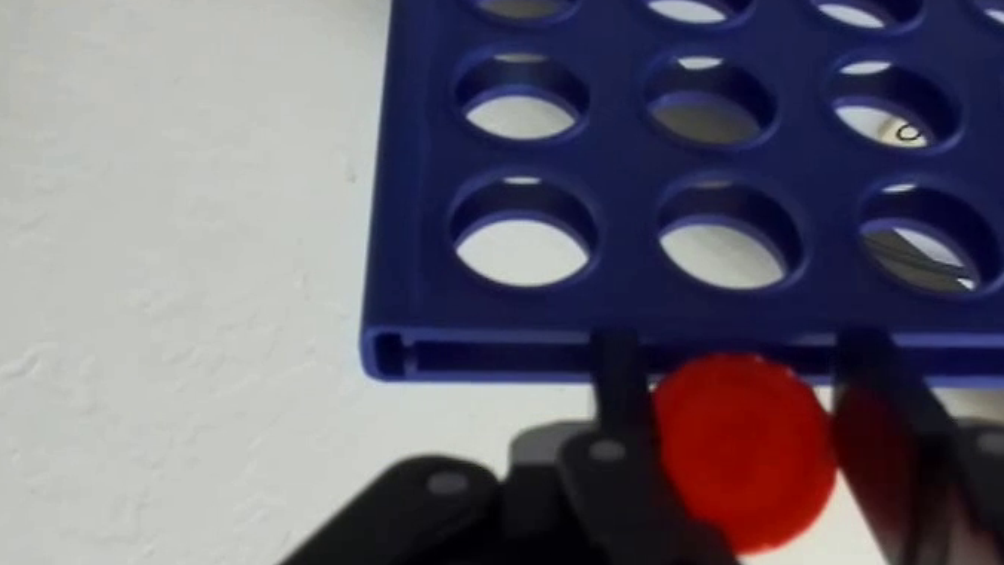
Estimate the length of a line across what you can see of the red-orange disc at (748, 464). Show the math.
Physical span ≈ 2.9 cm
Edge pixels: (729, 355), (764, 548)
Apparent span = sqrt((764 - 729)^2 + (548 - 355)^2) = 196 px
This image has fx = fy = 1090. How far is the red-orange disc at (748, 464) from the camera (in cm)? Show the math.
Distance = focal length * physical span / apparent span = 1090 * 2.9 / 196 = 16.1 cm
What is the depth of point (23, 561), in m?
0.25
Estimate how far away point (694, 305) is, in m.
0.17
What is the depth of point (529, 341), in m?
0.17
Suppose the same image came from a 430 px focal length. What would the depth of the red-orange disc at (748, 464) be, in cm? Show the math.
Distance = focal length * physical span / apparent span = 430 * 2.9 / 196 = 6.4 cm
